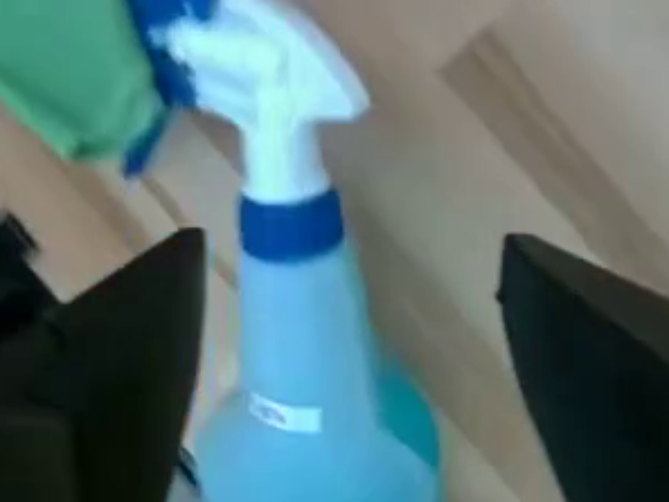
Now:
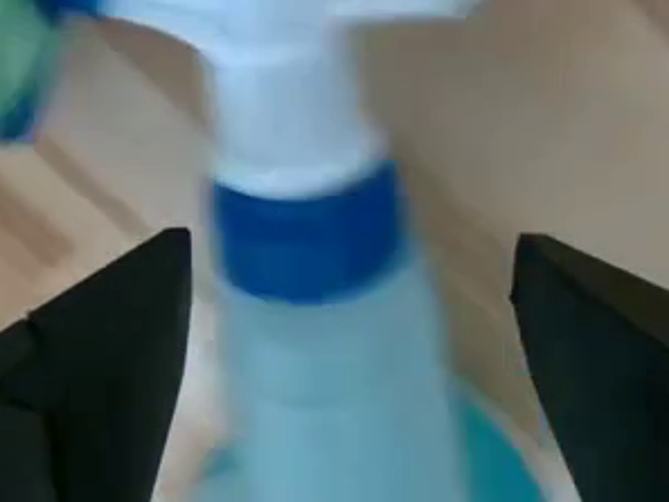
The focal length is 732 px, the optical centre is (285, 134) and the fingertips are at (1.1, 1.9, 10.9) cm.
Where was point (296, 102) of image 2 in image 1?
[285, 156]
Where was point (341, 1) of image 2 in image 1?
[305, 109]
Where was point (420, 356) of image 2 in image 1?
[347, 301]
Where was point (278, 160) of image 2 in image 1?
[274, 185]
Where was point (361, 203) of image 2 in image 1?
[318, 210]
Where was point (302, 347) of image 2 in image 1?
[281, 289]
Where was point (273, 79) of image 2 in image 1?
[275, 144]
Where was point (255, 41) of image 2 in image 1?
[267, 125]
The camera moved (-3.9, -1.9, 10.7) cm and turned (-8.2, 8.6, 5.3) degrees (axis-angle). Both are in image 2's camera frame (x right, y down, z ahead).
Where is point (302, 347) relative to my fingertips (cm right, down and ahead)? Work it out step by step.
Match in image 1: (281, 289)
Lens distortion: small
Corrected for the turn = (281, 289) rotated by (8.2, -8.6, -5.3) degrees = (181, 188)
Parallax in y = 188 - 347 = -159 px
Pixels from centre = 188 - 134 = 54 px
Depth = (focal length * move down - pixels from centre * move ahead) / parallax = (732 * (-1.9) - 54 * 10.7) / (-159) = (-1390.8 - 577.8) / (-159) = -1968.6 / (-159) = 12.4 cm
Right of the camera = (x - centre x) * depth / focal length = (302 - 285) * 12.4 / 732 = 0.3 cm
Down from the camera = (y - centre y) * depth / focal length = (347 - 134) * 12.4 / 732 = 3.6 cm
Offset = (right, down, depth) - fingertips = (0.3, 3.6, 12.4) - (1.1, 1.9, 10.9) = (-0.8, 1.7, 1.5) cm
Would closing now pinch that exact spot? no
